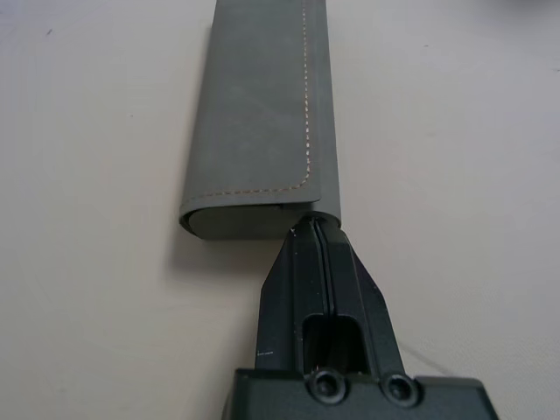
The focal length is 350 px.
How far is the spot at pixel [294, 72] away from the spot at pixel [55, 254] in mm?
131 millimeters.
How far is the spot at pixel [394, 311] to the spot at pixel [263, 346] in mm?
77 millimeters.
Compute the depth of the spot at pixel [55, 254] in camera coordinates. I need it in mm.
152 millimeters.
Where along the depth axis is the spot at pixel [294, 72], counting from the camera in mm?
142 millimeters.
Camera-wise, the spot at pixel [394, 311] or the spot at pixel [192, 18], which is closer?
The spot at pixel [394, 311].
Determine whether the spot at pixel [263, 346] is positioned farther from the camera than the spot at pixel [71, 276].
No.
